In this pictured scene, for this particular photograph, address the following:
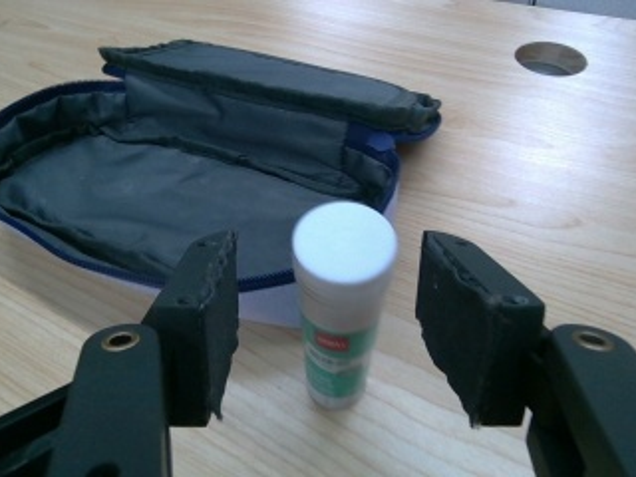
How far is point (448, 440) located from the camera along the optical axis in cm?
16.4

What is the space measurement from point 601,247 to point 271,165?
0.578 ft

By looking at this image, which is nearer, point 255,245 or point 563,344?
point 563,344

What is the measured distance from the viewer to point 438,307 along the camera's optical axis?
9.3 centimetres

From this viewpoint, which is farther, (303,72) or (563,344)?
(303,72)

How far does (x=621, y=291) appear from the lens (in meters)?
0.204

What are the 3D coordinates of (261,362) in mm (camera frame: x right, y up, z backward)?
(-25, -53, -184)

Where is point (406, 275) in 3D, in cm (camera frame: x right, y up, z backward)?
(4.2, -1.8, -21.2)

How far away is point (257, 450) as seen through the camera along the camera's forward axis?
6.42 inches

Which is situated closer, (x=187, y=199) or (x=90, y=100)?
(x=187, y=199)

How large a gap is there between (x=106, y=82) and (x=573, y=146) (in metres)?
0.289

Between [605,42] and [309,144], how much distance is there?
0.876 ft

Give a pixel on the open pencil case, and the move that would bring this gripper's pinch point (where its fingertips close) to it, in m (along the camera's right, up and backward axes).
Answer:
[171, 187], offset (-0.086, 0.037, -0.129)

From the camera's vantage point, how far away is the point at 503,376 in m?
0.076

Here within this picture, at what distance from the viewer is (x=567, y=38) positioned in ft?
1.136

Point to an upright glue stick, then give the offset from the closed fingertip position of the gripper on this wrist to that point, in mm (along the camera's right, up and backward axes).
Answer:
(342, 299), offset (4, -6, 7)

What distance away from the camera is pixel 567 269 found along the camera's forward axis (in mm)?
213

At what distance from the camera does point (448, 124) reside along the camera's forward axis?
0.931ft

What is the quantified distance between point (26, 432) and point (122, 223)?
16.7 centimetres
